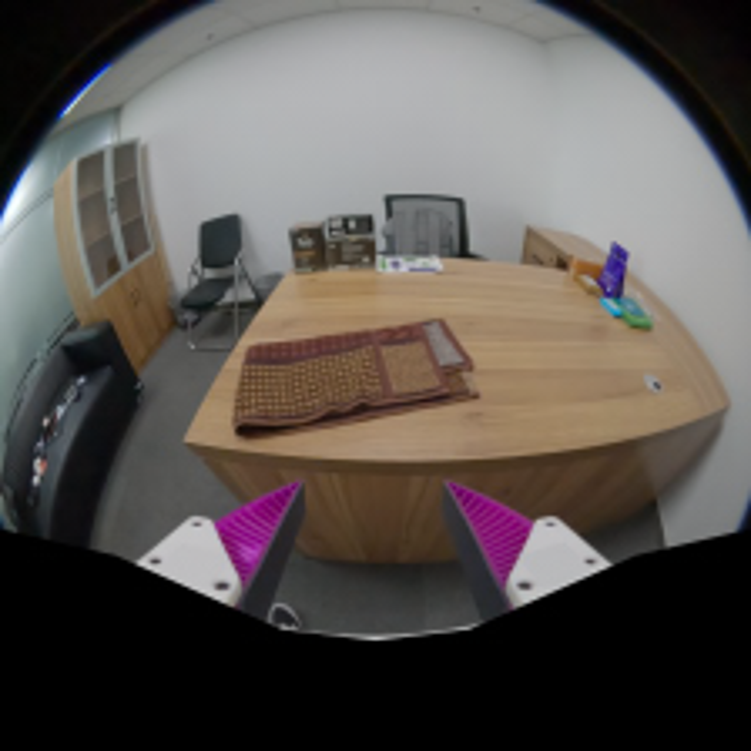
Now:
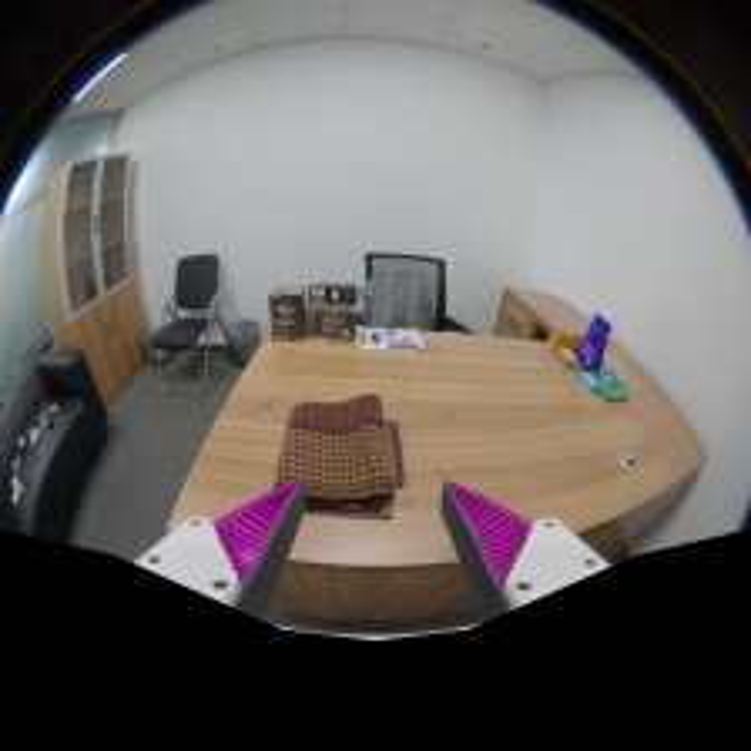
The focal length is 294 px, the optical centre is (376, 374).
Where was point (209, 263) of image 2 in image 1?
[231, 223]
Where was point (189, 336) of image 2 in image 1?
[216, 293]
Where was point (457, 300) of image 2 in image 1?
[480, 238]
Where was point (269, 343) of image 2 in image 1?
[292, 276]
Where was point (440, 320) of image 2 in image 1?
[464, 254]
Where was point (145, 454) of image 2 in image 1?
[177, 410]
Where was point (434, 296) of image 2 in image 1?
[455, 233]
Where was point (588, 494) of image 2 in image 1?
[614, 407]
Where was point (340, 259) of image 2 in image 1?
[361, 206]
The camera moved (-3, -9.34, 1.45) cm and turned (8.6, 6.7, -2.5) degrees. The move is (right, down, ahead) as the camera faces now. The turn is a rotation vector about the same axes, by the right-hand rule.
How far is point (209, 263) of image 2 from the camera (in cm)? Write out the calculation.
In image 1: (231, 223)
Lens distortion: too large to triangulate
Depth by eye ≈ 165.4 cm
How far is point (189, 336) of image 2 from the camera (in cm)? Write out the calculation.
In image 1: (216, 293)
Lens distortion: too large to triangulate
Depth by eye ≈ 153.2 cm
